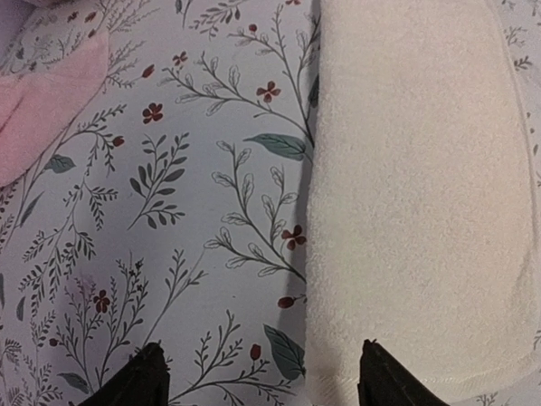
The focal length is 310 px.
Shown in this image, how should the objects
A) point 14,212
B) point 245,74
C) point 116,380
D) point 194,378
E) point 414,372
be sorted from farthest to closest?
1. point 14,212
2. point 245,74
3. point 194,378
4. point 414,372
5. point 116,380

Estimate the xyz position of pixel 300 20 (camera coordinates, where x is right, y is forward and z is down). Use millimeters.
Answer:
(21, 186, -125)

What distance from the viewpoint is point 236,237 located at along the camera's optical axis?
0.530 feet

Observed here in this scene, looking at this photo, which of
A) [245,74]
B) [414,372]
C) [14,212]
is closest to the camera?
[414,372]

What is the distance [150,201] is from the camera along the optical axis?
17.7 centimetres

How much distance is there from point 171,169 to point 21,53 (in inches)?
12.40

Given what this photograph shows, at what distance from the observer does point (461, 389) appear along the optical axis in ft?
0.39

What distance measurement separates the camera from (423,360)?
0.13 metres

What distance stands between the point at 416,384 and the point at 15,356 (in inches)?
11.36

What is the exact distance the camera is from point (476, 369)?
0.12m

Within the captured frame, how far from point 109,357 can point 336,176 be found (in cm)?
17.5

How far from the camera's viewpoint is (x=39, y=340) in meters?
0.17

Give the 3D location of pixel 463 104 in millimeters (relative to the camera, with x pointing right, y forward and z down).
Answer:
(114, 152, -58)

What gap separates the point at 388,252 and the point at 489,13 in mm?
197

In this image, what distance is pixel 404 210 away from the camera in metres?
0.15

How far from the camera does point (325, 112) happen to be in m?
0.16

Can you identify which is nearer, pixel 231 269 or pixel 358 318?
pixel 358 318

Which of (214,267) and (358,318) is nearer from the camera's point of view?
(358,318)

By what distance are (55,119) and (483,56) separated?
0.32 meters

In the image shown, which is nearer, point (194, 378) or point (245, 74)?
point (194, 378)

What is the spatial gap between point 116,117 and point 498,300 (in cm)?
26.7

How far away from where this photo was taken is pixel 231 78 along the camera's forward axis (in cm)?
18.5

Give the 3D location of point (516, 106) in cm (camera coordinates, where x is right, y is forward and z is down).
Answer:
(15.4, 14.4, -6.0)
